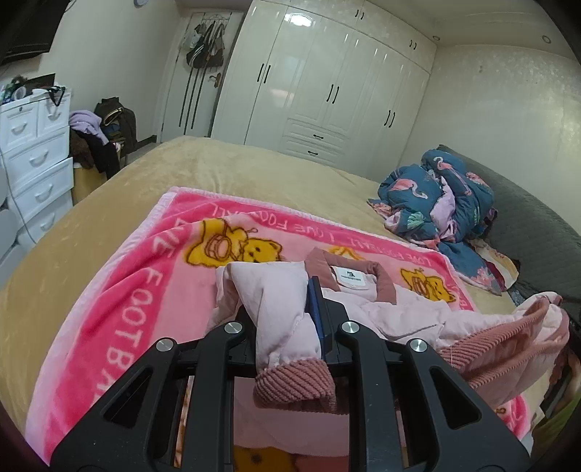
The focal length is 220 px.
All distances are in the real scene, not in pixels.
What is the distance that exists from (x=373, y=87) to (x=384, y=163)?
102.0 cm

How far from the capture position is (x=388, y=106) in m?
2.253

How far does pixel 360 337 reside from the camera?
0.243 ft

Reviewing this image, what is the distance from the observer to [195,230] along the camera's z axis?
460 millimetres

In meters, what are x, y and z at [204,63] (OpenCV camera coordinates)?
(-1.054, -2.065, 2.030)

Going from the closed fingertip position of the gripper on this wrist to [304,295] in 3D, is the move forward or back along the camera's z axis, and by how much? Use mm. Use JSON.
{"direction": "back", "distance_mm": 29}

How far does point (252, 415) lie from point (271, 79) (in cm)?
256.5

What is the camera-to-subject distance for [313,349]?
72 mm

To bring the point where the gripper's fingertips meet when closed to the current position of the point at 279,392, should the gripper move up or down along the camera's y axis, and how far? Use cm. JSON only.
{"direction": "down", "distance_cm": 1.9}

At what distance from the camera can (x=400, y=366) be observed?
0.212 feet

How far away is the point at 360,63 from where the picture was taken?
1.939m

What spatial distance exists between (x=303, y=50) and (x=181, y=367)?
104.80 inches

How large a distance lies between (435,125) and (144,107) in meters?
3.564

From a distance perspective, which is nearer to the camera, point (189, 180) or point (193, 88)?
point (189, 180)

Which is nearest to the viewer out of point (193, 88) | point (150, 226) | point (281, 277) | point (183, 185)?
point (281, 277)

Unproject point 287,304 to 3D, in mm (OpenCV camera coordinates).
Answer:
(-1, 31, 90)

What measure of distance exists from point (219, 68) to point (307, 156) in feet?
5.271

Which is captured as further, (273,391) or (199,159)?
(199,159)

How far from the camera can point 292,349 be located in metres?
0.072

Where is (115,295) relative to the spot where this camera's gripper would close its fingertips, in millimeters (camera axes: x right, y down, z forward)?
(-282, 70, 139)

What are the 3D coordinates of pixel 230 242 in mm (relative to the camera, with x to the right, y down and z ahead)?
(-138, 26, 505)

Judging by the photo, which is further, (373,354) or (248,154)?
(248,154)

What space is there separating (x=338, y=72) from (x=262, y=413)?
2745 millimetres

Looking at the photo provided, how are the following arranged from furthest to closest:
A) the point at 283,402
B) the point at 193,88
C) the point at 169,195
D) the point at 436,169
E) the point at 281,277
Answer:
1. the point at 193,88
2. the point at 436,169
3. the point at 169,195
4. the point at 281,277
5. the point at 283,402

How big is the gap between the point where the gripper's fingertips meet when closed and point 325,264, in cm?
35.2

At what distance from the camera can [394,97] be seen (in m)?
2.183

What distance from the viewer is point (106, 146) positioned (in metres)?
1.016
